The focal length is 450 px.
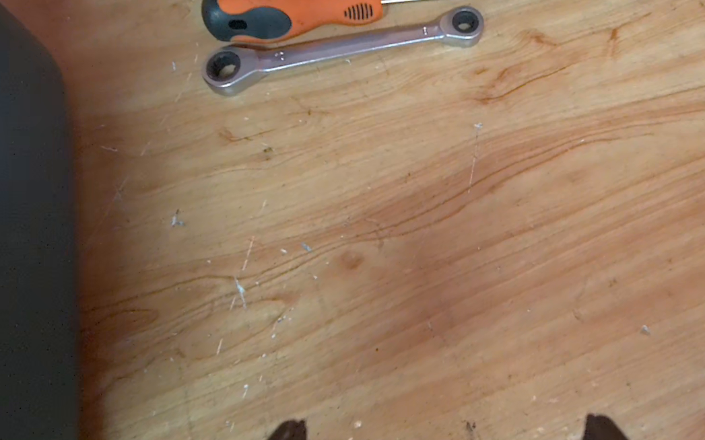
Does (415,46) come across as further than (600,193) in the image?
Yes

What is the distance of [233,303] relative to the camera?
20.7 centimetres

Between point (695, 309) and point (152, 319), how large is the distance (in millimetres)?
228

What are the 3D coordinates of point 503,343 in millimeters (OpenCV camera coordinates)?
(63, 47, 181)

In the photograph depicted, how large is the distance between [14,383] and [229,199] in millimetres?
92

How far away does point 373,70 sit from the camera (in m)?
0.23

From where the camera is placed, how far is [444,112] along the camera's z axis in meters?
0.21

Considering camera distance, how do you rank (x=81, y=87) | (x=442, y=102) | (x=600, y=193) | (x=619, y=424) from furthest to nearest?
(x=81, y=87) → (x=442, y=102) → (x=600, y=193) → (x=619, y=424)

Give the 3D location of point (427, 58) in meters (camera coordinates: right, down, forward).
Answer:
(0.039, -0.077, 0.224)

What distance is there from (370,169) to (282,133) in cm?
4.6

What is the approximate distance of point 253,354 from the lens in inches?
7.87

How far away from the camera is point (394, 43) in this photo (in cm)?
22.5

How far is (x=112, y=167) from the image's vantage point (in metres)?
0.24

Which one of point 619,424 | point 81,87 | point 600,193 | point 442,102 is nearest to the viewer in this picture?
point 619,424

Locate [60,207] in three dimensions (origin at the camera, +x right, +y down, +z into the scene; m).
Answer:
(-0.109, -0.006, 0.204)

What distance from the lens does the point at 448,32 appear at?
21.8cm

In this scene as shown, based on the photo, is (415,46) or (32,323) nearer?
(32,323)

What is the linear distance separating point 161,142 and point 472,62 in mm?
154

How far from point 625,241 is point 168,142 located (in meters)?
0.22

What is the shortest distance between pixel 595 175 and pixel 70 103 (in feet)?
0.84

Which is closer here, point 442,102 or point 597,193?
point 597,193

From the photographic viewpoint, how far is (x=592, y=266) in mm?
181

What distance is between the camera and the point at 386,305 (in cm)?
19.5
